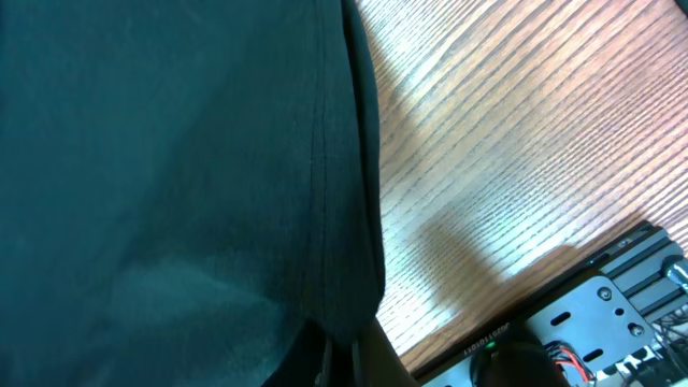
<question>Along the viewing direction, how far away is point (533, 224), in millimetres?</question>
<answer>It's about 276mm away.</answer>
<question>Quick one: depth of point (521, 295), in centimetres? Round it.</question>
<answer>I'd say 28cm.</answer>
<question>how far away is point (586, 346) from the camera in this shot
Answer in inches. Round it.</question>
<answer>It's about 11in away.</answer>
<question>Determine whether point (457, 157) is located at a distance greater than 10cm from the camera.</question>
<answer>Yes</answer>
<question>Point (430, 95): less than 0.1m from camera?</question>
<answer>No</answer>
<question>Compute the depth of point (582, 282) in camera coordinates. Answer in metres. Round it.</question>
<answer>About 0.26m.</answer>
